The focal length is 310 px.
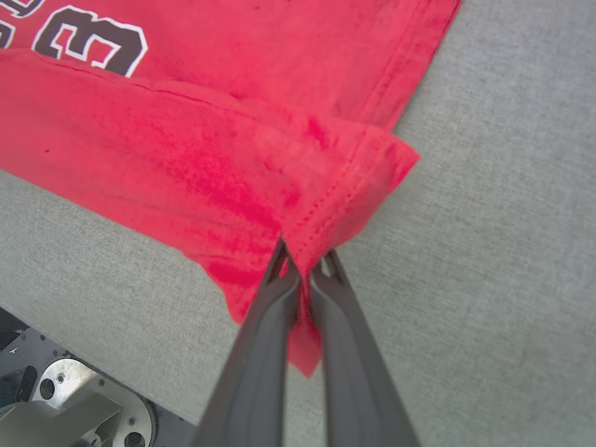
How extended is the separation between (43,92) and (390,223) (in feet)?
0.69

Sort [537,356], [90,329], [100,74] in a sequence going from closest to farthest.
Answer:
[537,356], [100,74], [90,329]

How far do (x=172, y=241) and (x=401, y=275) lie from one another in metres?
0.12

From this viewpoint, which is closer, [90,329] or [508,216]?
[508,216]

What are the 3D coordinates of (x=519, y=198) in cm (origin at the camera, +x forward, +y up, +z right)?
(14.3, 1.2, 10.7)

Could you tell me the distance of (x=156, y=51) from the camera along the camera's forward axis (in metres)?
0.17

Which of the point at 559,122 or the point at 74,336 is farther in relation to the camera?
the point at 74,336

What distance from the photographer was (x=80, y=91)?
16.6 centimetres

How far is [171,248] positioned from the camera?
0.17 metres

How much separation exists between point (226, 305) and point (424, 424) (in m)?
0.12

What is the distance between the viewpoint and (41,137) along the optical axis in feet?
0.57

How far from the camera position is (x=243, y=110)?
0.15m

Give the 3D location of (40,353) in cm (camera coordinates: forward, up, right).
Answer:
(43.8, -19.3, -38.2)

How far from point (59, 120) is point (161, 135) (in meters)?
0.07

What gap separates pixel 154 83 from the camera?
0.531 ft

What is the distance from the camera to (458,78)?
149 millimetres

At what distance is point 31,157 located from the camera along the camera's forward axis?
0.18 metres

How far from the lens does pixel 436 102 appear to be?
0.15 m

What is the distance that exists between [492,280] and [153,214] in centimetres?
17.8

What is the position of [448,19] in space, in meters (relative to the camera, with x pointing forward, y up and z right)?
(0.150, 0.105, 0.077)

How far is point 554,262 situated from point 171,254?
0.20m

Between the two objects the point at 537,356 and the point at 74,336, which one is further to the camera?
the point at 74,336

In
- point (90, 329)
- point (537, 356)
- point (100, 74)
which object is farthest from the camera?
point (90, 329)
